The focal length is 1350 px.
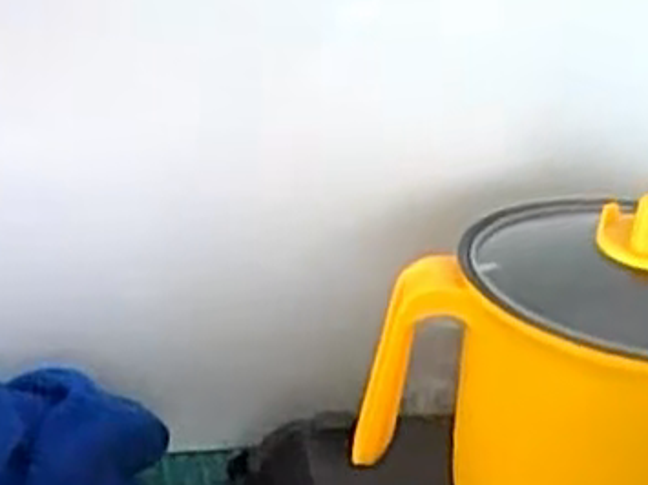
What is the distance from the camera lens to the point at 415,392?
78.0 centimetres

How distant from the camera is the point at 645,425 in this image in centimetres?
53.4

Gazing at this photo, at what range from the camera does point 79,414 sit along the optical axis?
67.1cm

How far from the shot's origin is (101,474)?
683 mm

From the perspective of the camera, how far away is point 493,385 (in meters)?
0.573

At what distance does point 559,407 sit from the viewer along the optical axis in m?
0.545

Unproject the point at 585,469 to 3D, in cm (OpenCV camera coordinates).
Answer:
(11.0, 9.6, 55.7)

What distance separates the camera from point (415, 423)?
70.5 cm

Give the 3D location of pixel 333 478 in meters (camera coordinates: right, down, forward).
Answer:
(0.005, 0.113, 0.641)

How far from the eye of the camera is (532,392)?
1.813 ft

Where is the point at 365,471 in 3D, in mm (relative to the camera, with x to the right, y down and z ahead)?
(20, 109, 640)

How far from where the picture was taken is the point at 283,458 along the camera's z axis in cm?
71.3
